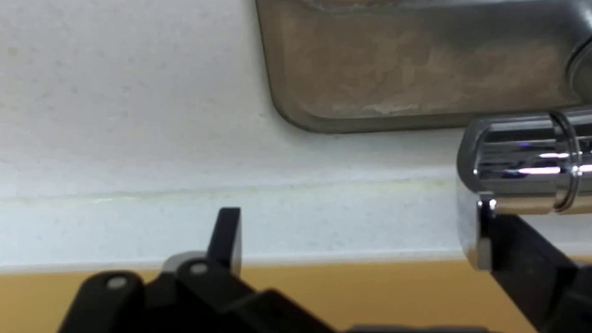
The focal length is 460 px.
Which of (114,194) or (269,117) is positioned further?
(114,194)

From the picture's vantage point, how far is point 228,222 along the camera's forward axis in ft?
0.460

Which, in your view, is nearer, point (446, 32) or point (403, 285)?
point (446, 32)

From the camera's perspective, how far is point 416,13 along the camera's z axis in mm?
226

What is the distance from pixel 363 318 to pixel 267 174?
0.366 ft

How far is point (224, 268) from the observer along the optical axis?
118mm

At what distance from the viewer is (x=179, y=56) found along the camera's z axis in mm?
222

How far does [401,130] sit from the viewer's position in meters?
0.290

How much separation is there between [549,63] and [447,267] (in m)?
0.133

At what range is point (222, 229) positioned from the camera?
0.445 ft

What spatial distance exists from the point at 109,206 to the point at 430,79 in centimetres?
23.5

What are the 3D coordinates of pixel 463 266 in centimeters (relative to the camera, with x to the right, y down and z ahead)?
(10.6, 6.4, 29.5)

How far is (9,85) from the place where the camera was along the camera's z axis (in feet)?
0.775

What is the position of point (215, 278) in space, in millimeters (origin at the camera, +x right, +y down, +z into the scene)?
(-20, 27, 110)

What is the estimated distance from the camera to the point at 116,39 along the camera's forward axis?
213 millimetres

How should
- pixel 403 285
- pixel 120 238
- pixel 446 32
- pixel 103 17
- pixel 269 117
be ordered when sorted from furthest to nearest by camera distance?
1. pixel 120 238
2. pixel 403 285
3. pixel 269 117
4. pixel 446 32
5. pixel 103 17

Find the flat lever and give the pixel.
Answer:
(469, 227)

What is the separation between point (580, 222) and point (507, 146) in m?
0.131
